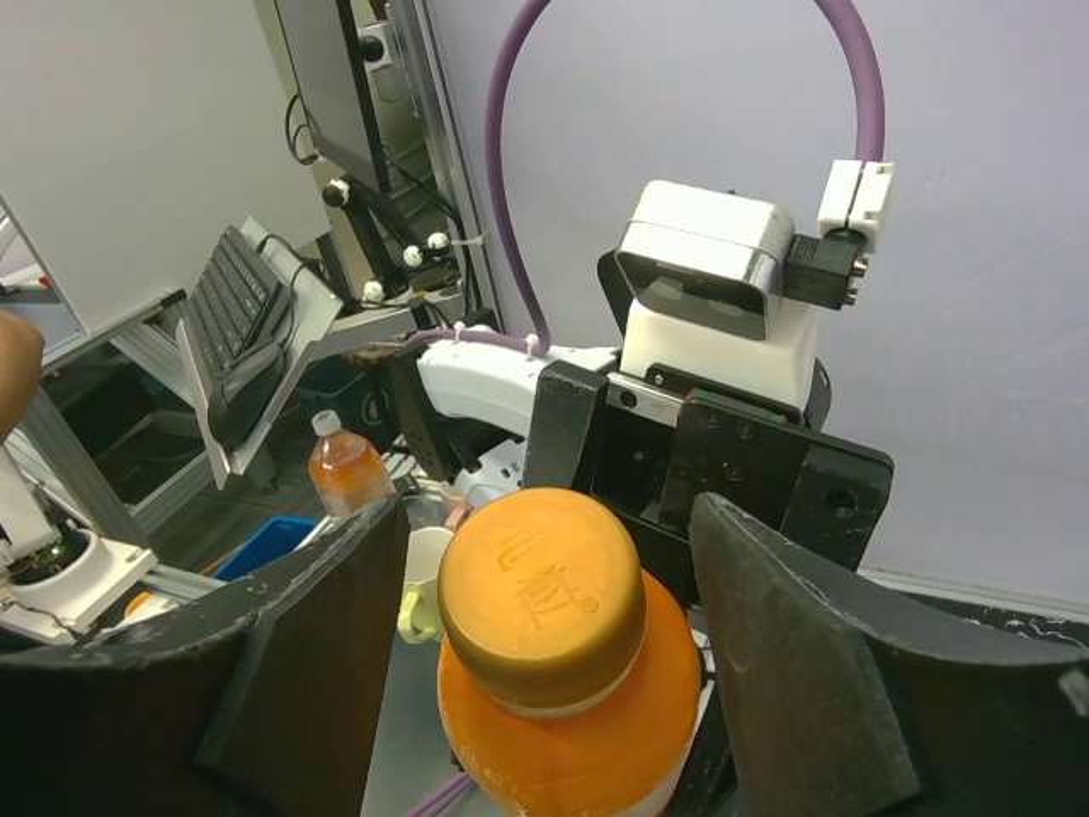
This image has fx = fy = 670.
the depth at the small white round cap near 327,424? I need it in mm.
811 mm
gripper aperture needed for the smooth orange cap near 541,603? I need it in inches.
1.4 in
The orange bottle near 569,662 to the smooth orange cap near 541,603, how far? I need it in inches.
0.4 in
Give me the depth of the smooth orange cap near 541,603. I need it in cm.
11.9 cm
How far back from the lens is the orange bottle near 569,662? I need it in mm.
114 mm
